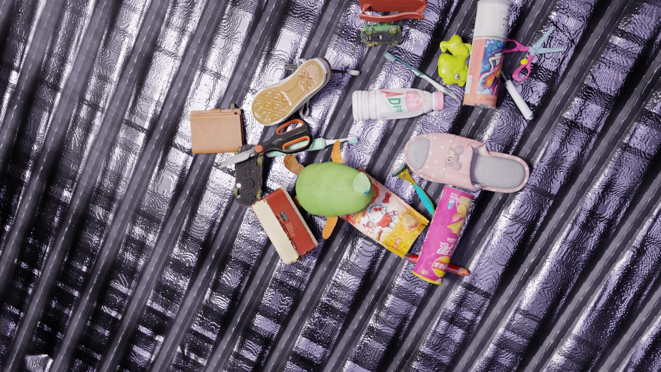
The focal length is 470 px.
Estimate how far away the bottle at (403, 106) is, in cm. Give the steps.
Edges: (352, 106), (443, 101)
Real size across the line of sight ≈ 20.3 cm
Size in pixels = √((443 − 352)² + (106 − 101)²) = 91 px
Distance from the camera = focal length × real size / size in pixels = 470 × 20.3 / 91 = 104.8 cm
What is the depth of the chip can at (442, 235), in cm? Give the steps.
Edges: (465, 191), (429, 282)
Real size across the line of sight ≈ 21.7 cm
Size in pixels = √((465 − 429)² + (282 − 191)²) = 98 px
Distance from the camera = focal length × real size / size in pixels = 470 × 21.7 / 98 = 104.1 cm
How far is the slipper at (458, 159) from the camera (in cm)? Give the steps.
Edges: (404, 149), (529, 176)
Real size across the line of sight ≈ 28.0 cm
Size in pixels = √((529 − 404)² + (176 − 149)²) = 128 px
Distance from the camera = focal length × real size / size in pixels = 470 × 28.0 / 128 = 102.8 cm
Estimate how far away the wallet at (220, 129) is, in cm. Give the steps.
Edges: (190, 128), (243, 128)
Real size across the line of sight ≈ 12.9 cm
Size in pixels = 243 − 190 = 53 px
Distance from the camera = focal length × real size / size in pixels = 470 × 12.9 / 53 = 114.4 cm
